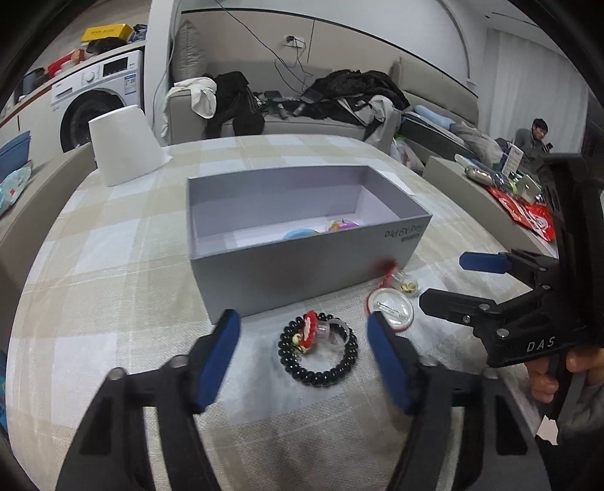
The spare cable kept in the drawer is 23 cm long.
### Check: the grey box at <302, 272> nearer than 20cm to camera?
Yes.

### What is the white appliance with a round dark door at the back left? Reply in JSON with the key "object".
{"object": "washing machine"}

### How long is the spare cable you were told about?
23 cm

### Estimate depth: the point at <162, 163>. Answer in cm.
33.2cm.

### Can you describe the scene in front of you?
A table with a pale checked cloth holds an open grey box, with a beaded bracelet and a few small trinkets in front of it. Gripper jaws with blue tips reach in from the bottom, and another gripper is held by a hand on the right. Behind the table are a sofa piled with dark clothes, a washing machine and a person near a curtain.

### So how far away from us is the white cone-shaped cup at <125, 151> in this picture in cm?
25.5cm.

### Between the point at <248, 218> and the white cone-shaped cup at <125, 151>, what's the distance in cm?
26.0cm.

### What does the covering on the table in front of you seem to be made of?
Checked fabric

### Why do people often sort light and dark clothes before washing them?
Dye from dark clothes can run and stain the lighter ones.

